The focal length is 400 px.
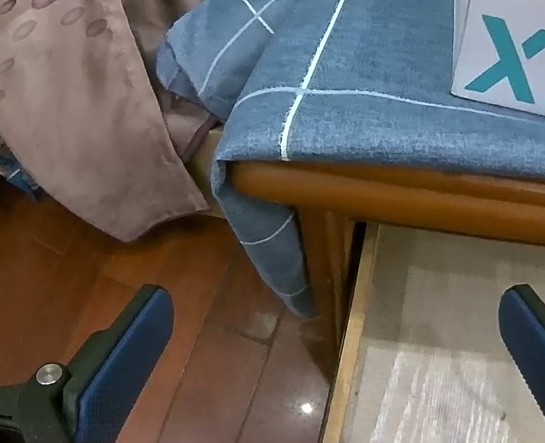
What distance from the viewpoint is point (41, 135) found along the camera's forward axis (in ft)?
1.633

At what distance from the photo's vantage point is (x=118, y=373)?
0.085 meters

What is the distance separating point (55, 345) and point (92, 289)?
0.133 metres

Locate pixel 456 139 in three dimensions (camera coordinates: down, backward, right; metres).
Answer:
(-0.029, -0.131, 0.066)

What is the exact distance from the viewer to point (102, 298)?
0.677 metres

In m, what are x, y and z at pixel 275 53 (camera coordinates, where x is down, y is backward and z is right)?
(-0.082, -0.184, 0.000)

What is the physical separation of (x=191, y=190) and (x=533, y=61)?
0.541 metres

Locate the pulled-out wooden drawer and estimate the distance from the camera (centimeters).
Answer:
(436, 414), 28.2 centimeters

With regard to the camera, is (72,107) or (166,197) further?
(166,197)

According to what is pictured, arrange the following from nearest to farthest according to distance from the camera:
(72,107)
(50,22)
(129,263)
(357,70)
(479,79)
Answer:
1. (479,79)
2. (357,70)
3. (50,22)
4. (72,107)
5. (129,263)

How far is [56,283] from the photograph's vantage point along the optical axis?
0.708 meters

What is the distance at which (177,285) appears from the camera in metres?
0.673

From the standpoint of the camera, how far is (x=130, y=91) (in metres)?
0.500

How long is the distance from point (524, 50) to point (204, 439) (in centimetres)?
60.5

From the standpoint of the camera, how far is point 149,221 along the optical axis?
2.173 feet

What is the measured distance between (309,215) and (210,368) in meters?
0.437

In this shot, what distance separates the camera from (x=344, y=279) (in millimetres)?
324

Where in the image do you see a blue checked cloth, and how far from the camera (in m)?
(371,26), 0.188 m

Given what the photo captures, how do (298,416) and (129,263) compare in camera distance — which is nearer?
(298,416)
